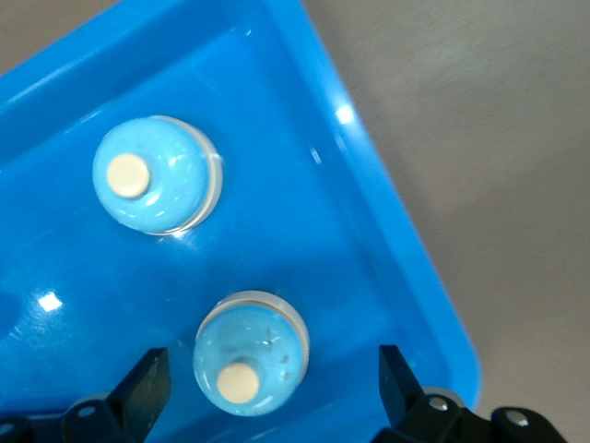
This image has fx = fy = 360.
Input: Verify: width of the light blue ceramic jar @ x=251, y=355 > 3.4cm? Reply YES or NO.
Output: YES
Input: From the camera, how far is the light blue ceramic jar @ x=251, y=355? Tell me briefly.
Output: The distance between the lens and the light blue ceramic jar @ x=251, y=355 is 17.6cm.
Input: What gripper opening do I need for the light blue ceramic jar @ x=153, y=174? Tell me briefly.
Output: The physical width of the light blue ceramic jar @ x=153, y=174 comes out to 6.2cm.
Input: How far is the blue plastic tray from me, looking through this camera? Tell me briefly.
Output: The range from the camera to the blue plastic tray is 20.2cm.
